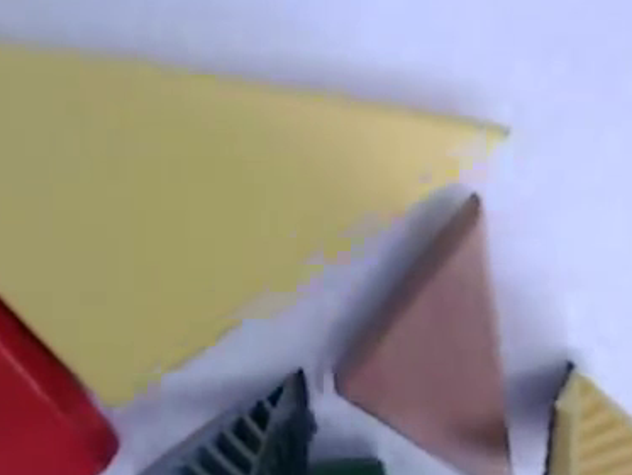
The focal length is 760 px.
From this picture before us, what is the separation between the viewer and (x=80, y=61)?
0.318 feet

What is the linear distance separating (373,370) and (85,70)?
0.055 meters

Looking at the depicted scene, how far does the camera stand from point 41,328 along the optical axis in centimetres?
10.6

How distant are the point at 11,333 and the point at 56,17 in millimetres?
44

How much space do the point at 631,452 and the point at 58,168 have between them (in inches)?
3.26

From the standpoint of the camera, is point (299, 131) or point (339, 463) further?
point (339, 463)

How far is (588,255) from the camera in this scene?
0.111 meters

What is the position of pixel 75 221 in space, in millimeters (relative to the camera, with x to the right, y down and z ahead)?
(-31, -2, 102)

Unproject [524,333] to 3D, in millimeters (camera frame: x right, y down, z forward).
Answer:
(32, 15, 115)

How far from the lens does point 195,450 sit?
0.102 metres

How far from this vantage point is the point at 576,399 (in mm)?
107

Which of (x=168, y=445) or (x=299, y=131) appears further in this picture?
(x=168, y=445)

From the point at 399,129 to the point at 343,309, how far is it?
0.099ft

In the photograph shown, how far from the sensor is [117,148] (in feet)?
0.327

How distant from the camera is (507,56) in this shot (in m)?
0.104

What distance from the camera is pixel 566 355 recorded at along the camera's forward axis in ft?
0.381

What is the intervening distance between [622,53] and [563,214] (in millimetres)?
23

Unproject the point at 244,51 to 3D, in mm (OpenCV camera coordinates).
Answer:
(-9, -25, 104)

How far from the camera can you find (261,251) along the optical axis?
103 mm

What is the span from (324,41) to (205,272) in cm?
3.5
